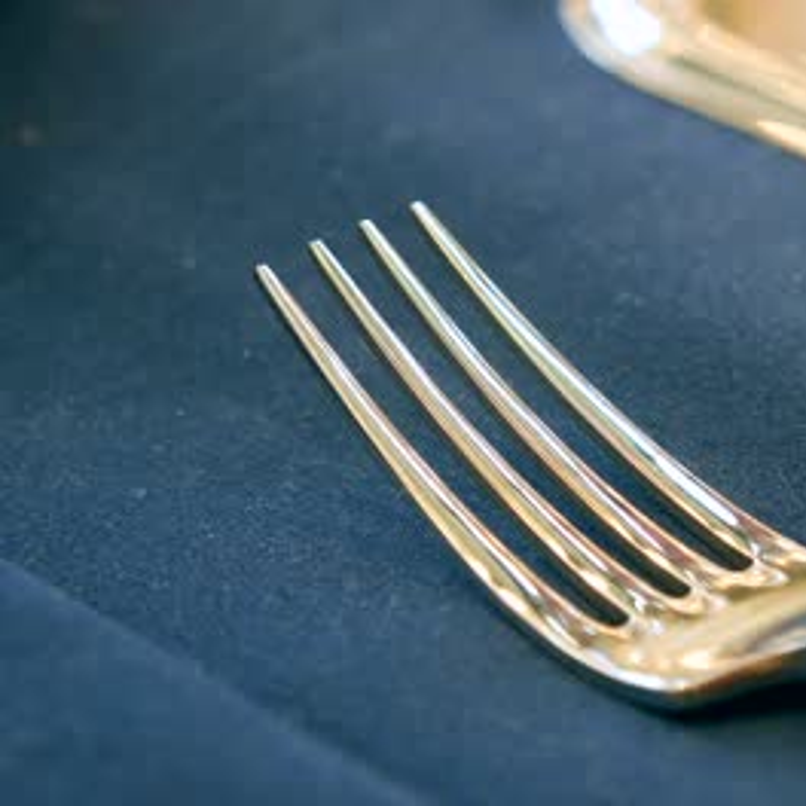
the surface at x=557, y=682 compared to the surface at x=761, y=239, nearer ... surface at x=557, y=682
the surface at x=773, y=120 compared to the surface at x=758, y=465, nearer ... surface at x=758, y=465
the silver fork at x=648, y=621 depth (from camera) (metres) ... 0.293
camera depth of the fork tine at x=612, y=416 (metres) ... 0.324
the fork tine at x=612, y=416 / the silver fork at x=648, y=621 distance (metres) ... 0.038
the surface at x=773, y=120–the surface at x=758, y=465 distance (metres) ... 0.086
